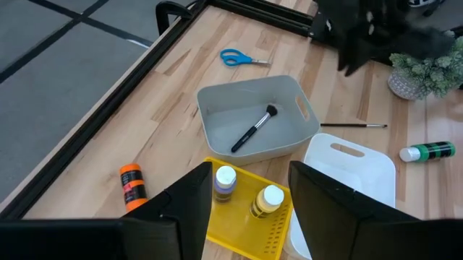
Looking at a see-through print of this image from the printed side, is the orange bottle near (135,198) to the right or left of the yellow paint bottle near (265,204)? left
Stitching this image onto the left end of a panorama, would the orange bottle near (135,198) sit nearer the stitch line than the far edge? no
